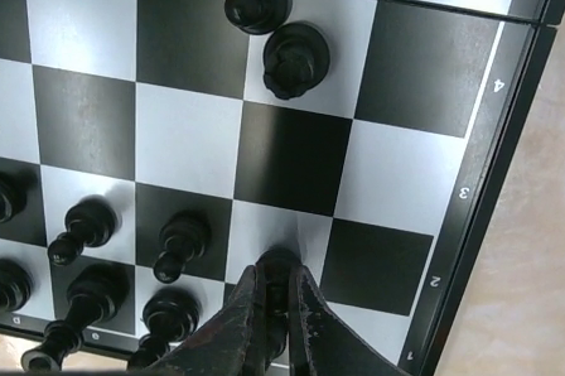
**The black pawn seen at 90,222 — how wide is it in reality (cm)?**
Width-wise, the black pawn seen at 90,222 comes in at 1.3 centimeters.

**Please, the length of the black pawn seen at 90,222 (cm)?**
The real-world length of the black pawn seen at 90,222 comes to approximately 2.3 centimeters.

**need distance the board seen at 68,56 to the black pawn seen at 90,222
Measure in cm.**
The distance from the board seen at 68,56 to the black pawn seen at 90,222 is 5.0 centimeters.

